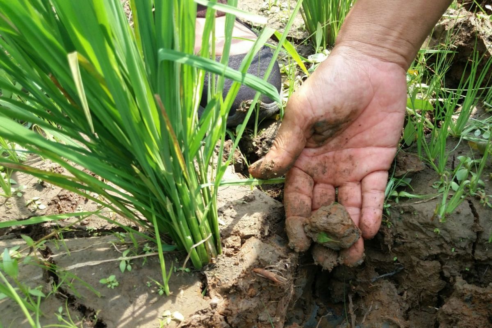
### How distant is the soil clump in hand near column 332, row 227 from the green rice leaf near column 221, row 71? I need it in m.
Somewhere around 0.226 m.

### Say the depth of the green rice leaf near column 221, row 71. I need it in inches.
Around 15.0 in.

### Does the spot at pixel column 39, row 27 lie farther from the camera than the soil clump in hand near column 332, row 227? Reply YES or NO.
NO

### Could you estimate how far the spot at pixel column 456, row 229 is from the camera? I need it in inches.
I'd say 22.2 in.

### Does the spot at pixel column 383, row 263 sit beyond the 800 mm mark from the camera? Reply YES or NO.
NO

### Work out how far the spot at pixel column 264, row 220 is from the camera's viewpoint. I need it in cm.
Close to 57.9 cm.

